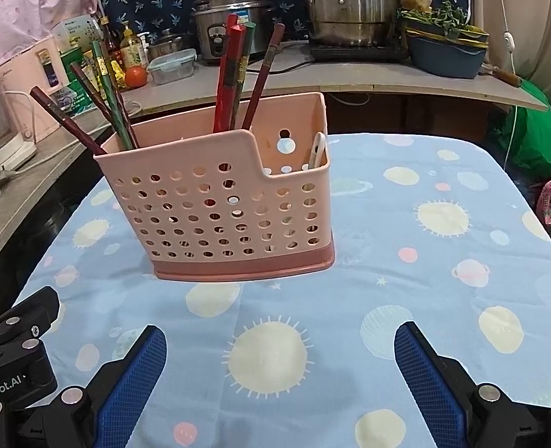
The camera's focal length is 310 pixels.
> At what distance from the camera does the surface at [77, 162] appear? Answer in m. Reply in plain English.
Looking through the camera, the surface at [77, 162] is about 0.645 metres away.
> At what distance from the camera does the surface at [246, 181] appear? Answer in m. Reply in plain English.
Looking through the camera, the surface at [246, 181] is about 0.229 metres away.
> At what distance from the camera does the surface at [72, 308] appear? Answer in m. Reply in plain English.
Looking through the camera, the surface at [72, 308] is about 0.292 metres away.
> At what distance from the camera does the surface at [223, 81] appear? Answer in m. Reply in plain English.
Looking through the camera, the surface at [223, 81] is about 0.172 metres away.
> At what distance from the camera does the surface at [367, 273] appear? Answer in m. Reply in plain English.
Looking through the camera, the surface at [367, 273] is about 0.278 metres away.
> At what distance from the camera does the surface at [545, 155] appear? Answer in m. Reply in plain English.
Looking through the camera, the surface at [545, 155] is about 0.680 metres away.
